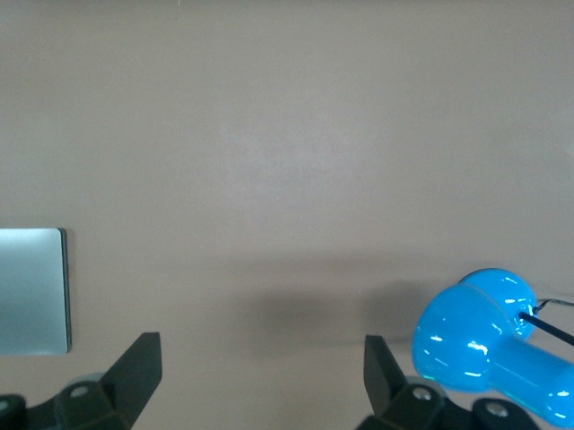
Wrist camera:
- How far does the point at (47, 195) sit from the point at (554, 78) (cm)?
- Looks like 84.0 cm.
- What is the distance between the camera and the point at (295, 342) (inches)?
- Around 22.6 in.
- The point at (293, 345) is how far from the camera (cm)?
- It's 57.5 cm away.
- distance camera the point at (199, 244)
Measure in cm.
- Maybe 56.9 cm.
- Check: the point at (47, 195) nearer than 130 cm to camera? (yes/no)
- Yes.
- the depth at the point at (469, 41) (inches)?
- Close to 21.4 in.
